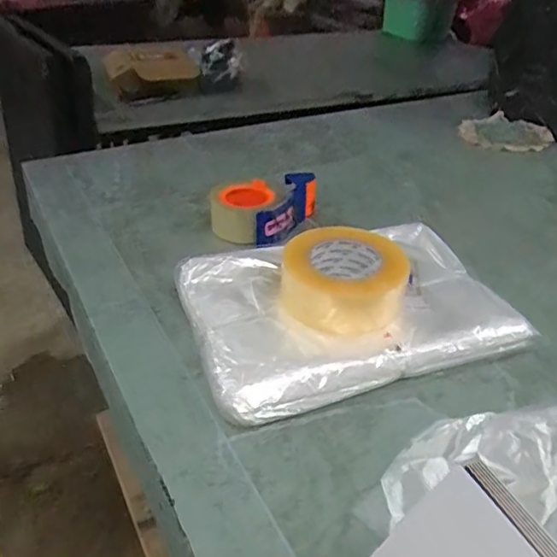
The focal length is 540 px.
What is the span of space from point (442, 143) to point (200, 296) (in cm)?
77.6

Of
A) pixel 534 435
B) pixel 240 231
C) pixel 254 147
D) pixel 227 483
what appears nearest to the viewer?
pixel 534 435

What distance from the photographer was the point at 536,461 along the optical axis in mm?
381

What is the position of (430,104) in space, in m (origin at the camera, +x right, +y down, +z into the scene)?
(0.368, -0.420, 1.304)

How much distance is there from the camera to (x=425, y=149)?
1.127 meters

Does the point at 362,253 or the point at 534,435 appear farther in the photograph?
the point at 362,253

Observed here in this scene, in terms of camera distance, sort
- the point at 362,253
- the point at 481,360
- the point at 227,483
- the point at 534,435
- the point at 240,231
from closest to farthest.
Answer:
1. the point at 534,435
2. the point at 227,483
3. the point at 481,360
4. the point at 362,253
5. the point at 240,231

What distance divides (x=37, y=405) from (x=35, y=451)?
205 millimetres

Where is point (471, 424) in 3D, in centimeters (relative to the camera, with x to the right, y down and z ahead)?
(16.2, 12.2, 45.2)

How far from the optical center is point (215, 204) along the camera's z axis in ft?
2.497

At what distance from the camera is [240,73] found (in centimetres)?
193.0

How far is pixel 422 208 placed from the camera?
89.5 centimetres

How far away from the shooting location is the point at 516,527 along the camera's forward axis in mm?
255

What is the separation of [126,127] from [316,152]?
843 mm

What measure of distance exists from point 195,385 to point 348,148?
721 millimetres

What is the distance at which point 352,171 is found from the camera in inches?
40.94

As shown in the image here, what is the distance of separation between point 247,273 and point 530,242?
0.463 m

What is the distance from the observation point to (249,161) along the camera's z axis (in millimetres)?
1012

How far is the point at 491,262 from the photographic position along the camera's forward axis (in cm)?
75.6

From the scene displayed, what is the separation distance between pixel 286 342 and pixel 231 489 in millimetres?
147

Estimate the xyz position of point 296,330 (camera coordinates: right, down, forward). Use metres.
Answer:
(0.019, 0.052, 0.548)

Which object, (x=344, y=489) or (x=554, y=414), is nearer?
(x=554, y=414)

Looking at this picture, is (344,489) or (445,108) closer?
(344,489)
